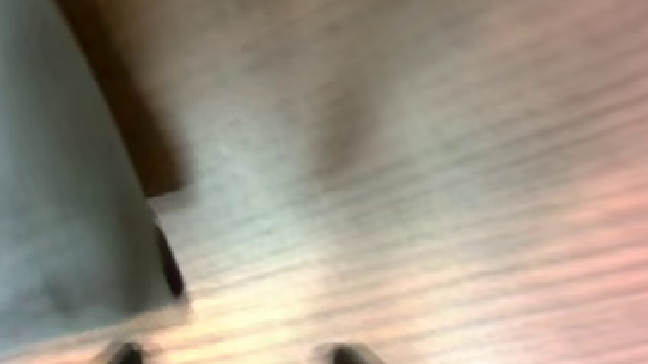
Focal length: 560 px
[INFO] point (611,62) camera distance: 9.9 cm
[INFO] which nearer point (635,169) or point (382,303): point (635,169)
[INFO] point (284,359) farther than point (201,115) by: 5.2 cm
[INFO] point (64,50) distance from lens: 8.4 cm
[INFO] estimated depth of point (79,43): 8.5 cm
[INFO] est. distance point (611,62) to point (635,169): 2.6 cm
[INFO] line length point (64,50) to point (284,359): 9.9 cm
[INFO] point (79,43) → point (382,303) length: 9.0 cm
